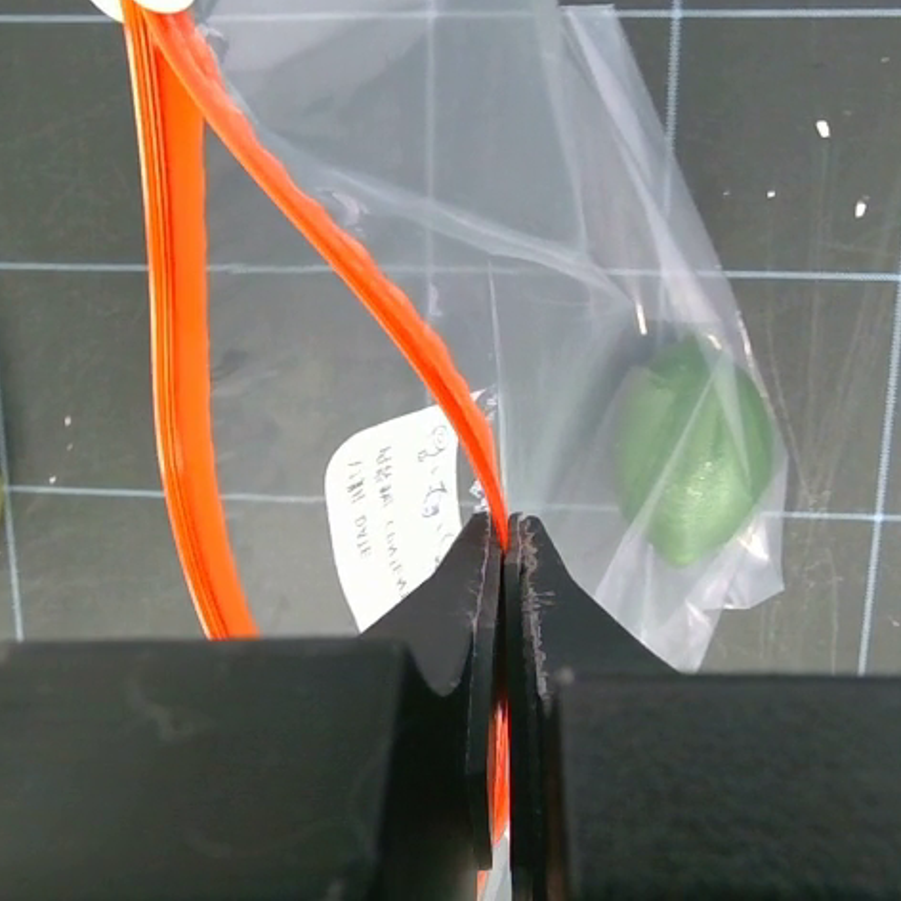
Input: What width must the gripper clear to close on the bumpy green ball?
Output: Roughly 71 mm.
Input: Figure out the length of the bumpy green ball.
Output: About 102 mm, I think.
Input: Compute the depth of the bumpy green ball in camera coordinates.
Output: About 340 mm.
